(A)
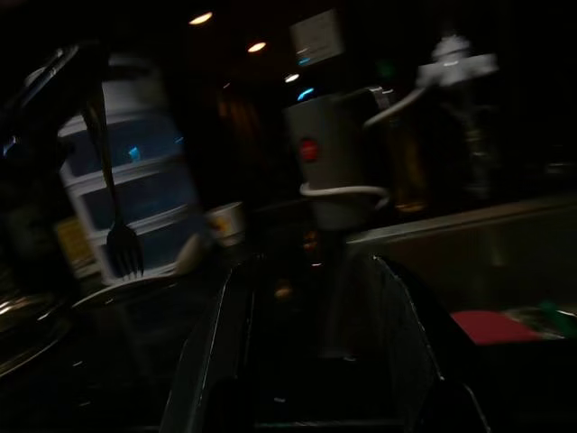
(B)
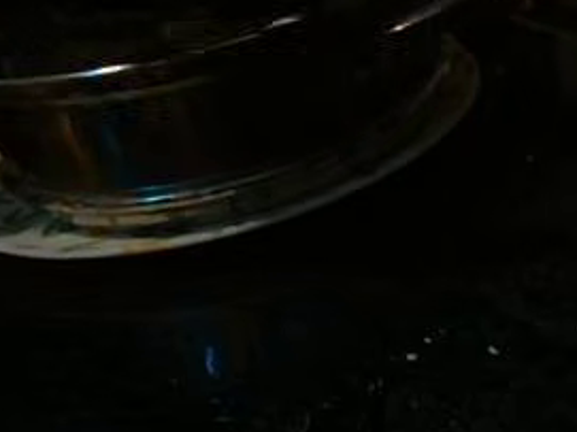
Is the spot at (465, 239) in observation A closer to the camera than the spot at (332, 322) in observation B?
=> No.
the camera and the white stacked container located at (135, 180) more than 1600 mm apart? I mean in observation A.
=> No.
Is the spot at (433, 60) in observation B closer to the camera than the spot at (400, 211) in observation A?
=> Yes.
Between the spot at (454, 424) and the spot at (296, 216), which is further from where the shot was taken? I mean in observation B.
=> The spot at (296, 216).
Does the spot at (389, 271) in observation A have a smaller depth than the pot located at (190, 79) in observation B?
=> Yes.
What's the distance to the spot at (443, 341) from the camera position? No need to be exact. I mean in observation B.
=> 172 mm.
